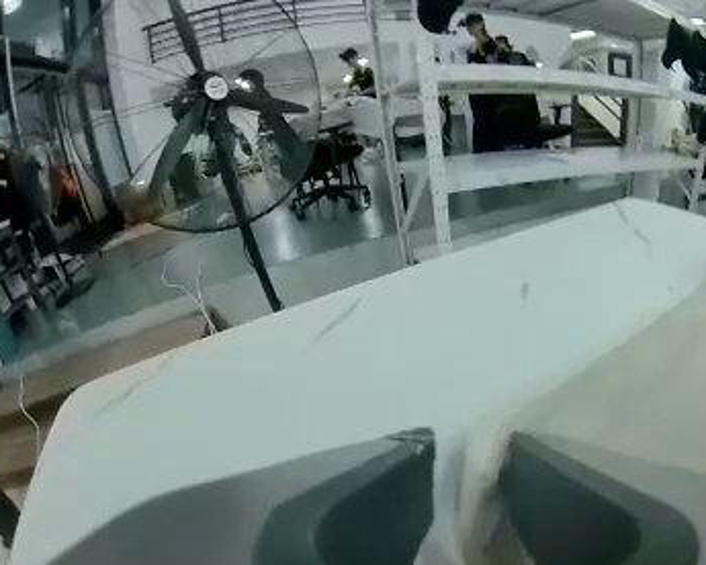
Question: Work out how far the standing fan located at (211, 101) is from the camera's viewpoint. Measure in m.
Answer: It's 0.810 m away.

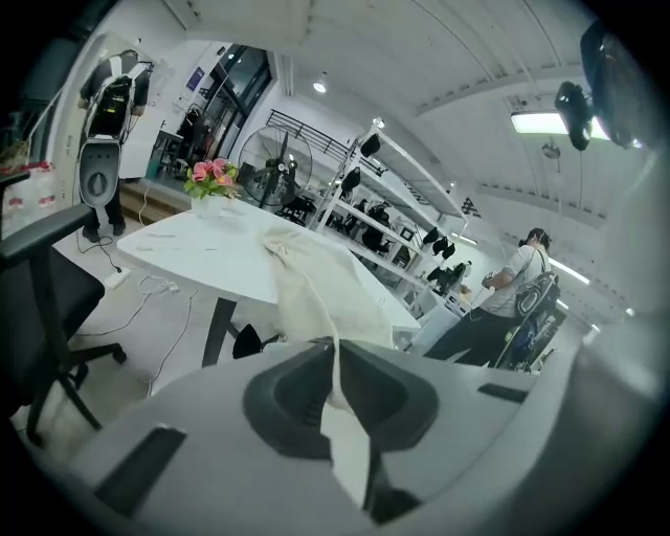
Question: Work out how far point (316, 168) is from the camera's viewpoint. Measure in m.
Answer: It's 6.178 m away.

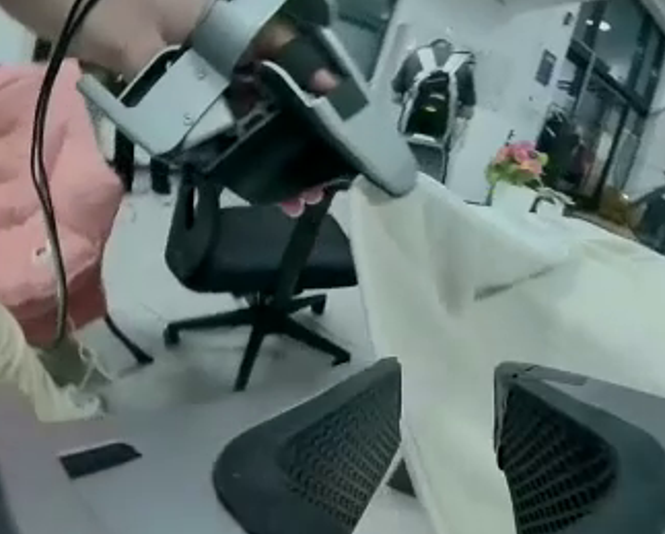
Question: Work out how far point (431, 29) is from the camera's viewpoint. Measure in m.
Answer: It's 2.207 m away.

